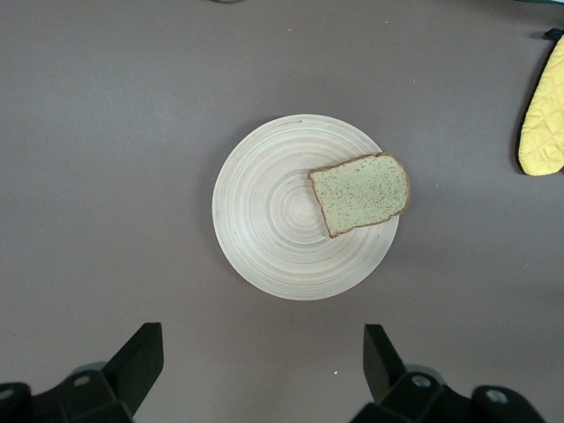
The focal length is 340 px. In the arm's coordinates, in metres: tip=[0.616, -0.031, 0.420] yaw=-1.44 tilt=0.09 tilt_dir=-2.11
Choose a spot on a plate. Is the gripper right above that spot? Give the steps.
Plate: at (265, 228)
Spot straight below the gripper: (261, 218)
Gap right in the picture ≈ 0.006 m
Gap up in the picture ≈ -0.018 m
Picture right, in the arm's axes = (cos(yaw), sin(yaw)) = (cos(-1.44), sin(-1.44)) = (0.130, -0.991)
Picture up, in the arm's axes = (-sin(yaw), cos(yaw)) = (0.991, 0.130)
Move = gap right * picture right + gap up * picture up = 0.006 * (0.130, -0.991) + (-0.018) * (0.991, 0.130) = (-0.017, -0.008) m
Target = tip + move = (0.616, -0.031) + (-0.017, -0.008) = (0.599, -0.039) m
Length of the move = sqrt((-0.017)^2 + (-0.008)^2) = 0.019 m
Lined up (within 0.02 m)? 0.019 < 0.02, so yes
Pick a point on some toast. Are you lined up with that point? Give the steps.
Toast: at (362, 192)
Spot straight below the gripper: (261, 218)
Gap right in the picture ≈ 0.160 m
Gap up in the picture ≈ 0.042 m
Picture right, in the arm's axes = (cos(yaw), sin(yaw)) = (cos(-1.44), sin(-1.44)) = (0.130, -0.991)
Picture up, in the arm's axes = (-sin(yaw), cos(yaw)) = (0.991, 0.130)
Move = gap right * picture right + gap up * picture up = 0.160 * (0.130, -0.991) + 0.042 * (0.991, 0.130) = (0.062, -0.153) m
Target = tip + move = (0.616, -0.031) + (0.062, -0.153) = (0.678, -0.184) m
Length of the move = sqrt(0.062^2 + (-0.153)^2) = 0.165 m
Lined up (within 0.02 m)? 0.165 >= 0.02, so no
